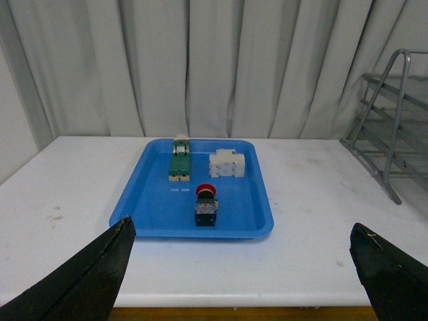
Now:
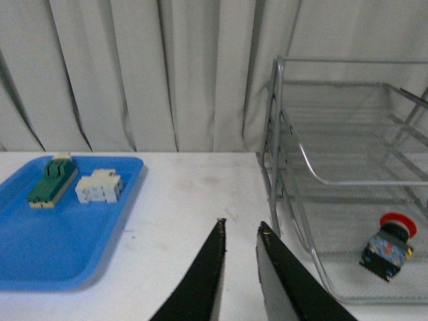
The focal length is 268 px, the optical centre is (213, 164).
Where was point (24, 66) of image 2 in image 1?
[52, 54]
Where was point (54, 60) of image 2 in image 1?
[79, 49]
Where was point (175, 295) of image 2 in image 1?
on the gripper
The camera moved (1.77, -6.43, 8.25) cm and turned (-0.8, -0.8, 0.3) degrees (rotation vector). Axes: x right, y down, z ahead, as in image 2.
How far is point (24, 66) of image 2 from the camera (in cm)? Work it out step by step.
In image 1: (52, 54)
Lens distortion: small
With the camera's turn undone = (52, 54) rotated by (0.8, 0.8, -0.3) degrees = (56, 51)
Shift in x = 56 - 24 = 32 px
Pixels from centre = 56 - 213 = -157 px
Depth = (focal length * move right - pixels from centre * move ahead) / shift = (268 * 1.77 - (-157) * 8.25) / 32 = (474.36 - (-1295.25)) / 32 = 1769.61 / 32 = 55.3 cm
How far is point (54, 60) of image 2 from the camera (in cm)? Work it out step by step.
In image 1: (79, 49)
Lens distortion: small
With the camera's turn undone = (79, 49) rotated by (0.8, 0.8, -0.3) degrees = (82, 46)
Shift in x = 82 - 54 = 28 px
Pixels from centre = 82 - 213 = -131 px
Depth = (focal length * move right - pixels from centre * move ahead) / shift = (268 * 1.77 - (-131) * 8.25) / 28 = (474.36 - (-1080.75)) / 28 = 1555.11 / 28 = 55.5 cm
